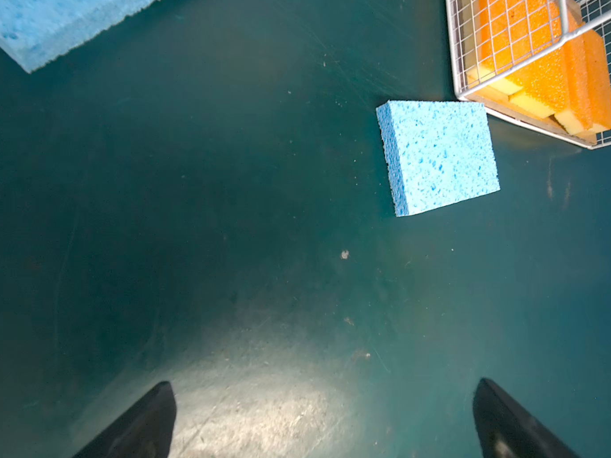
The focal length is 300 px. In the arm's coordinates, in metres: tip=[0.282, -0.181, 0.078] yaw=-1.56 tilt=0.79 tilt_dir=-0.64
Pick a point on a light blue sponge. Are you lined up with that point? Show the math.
Light blue sponge: at (437, 143)
Going straight down, the gripper lands at: (250, 343)
Offset right in the image: about 0.133 m
Offset up in the image: about 0.118 m
Image right, in the arm's axes = (cos(yaw), sin(yaw)) = (cos(-1.56), sin(-1.56)) = (0.011, -1.000)
Image up, in the arm's axes = (-sin(yaw), cos(yaw)) = (1.000, 0.011)
Move = offset right * image right + offset up * image up = 0.133 * (0.011, -1.000) + 0.118 * (1.000, 0.011) = (0.119, -0.132) m
Goal = tip + move = (0.282, -0.181) + (0.119, -0.132) = (0.401, -0.313) m
Distance to move = sqrt(0.119^2 + (-0.132)^2) = 0.178 m
Lined up (within 0.02 m)? 0.178 >= 0.02, so no
